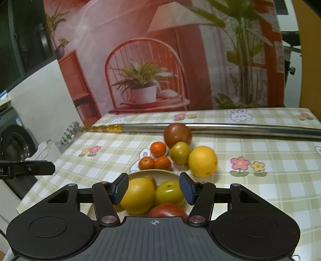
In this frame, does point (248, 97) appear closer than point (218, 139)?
No

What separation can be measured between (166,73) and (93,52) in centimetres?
40.8

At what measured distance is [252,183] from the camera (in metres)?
0.216

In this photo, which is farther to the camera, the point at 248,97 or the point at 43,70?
the point at 43,70

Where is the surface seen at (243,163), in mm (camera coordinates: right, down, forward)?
(178, 46, 260)

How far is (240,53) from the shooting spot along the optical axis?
47.1cm

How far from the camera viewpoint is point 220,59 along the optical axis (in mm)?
523

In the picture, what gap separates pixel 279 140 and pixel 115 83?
74.9 cm

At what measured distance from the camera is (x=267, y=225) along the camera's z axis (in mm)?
42

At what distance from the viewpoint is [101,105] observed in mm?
836

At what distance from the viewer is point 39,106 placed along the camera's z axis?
1112mm

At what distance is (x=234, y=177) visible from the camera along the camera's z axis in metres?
0.243

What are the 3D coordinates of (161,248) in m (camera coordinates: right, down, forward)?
(0.003, 0.036, 0.041)

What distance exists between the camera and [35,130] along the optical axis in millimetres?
1182

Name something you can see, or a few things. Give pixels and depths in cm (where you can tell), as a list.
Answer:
- dark red fruit (177, 135): 32.1 cm
- yellow orange (202, 161): 24.4 cm
- yellow citrus (138, 196): 21.2 cm
- gold-banded handle (114, 128): 50.0 cm
- green plum (169, 192): 21.1 cm
- washing machine (14, 141)

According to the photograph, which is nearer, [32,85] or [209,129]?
[209,129]

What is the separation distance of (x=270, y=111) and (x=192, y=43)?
406 mm

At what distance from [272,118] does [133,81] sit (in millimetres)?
624
